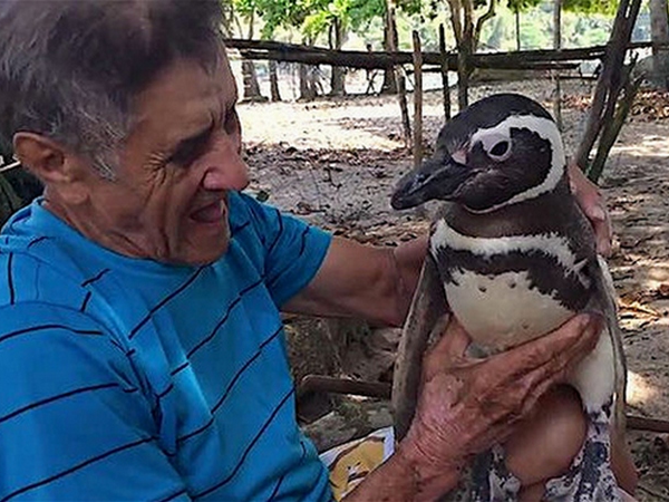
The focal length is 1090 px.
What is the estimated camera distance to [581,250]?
5.26 feet

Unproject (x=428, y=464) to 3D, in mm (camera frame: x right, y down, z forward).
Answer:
(135, 306, 1565)

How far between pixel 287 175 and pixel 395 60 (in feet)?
16.0

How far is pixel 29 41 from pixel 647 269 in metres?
4.53

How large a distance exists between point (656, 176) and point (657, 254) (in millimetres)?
2592

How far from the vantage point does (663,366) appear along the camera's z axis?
13.3 ft

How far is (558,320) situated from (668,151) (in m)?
8.08

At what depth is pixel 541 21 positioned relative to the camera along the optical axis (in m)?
42.9

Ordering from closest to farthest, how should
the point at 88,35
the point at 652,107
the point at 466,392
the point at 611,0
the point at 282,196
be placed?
1. the point at 88,35
2. the point at 466,392
3. the point at 282,196
4. the point at 652,107
5. the point at 611,0

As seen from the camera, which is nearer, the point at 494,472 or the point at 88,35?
the point at 88,35

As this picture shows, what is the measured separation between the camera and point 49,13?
1.21 meters

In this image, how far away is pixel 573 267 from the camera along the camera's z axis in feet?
5.23

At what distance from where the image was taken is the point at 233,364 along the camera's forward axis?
1515 mm

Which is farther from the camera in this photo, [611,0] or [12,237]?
[611,0]

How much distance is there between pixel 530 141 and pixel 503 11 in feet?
103

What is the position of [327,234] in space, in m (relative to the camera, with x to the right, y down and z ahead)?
(-0.01, -0.03, 1.91)

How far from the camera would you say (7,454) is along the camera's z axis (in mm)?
1170

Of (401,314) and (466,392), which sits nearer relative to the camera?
(466,392)

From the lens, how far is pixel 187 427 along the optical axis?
1.38 m

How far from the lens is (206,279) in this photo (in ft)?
4.98

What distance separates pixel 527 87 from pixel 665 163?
546cm

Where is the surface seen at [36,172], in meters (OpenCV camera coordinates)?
(-0.36, -0.10, 1.34)

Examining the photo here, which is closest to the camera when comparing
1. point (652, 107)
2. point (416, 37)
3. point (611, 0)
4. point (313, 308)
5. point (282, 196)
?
point (313, 308)
